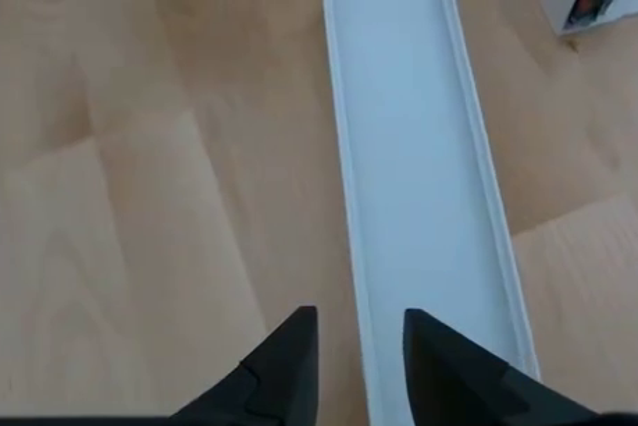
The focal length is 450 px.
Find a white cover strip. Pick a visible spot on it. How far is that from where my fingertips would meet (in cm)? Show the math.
Where the fingertips would meet: at (355, 330), depth ≈ 10.9 cm
White cover strip: at (431, 256), depth ≈ 15.4 cm
Forward = object depth − fingertip depth = 15.4 − 10.9 = 4.5 cm
Right of the fingertips ≈ 3.0 cm
Down from the fingertips ≈ -1.7 cm
Distance = √(forward² + right² + down²) = √(4.5² + 3.0² + (-1.7)²) = 5.7 cm
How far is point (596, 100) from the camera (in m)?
0.165
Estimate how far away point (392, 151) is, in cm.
16.9
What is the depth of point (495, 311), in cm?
14.5
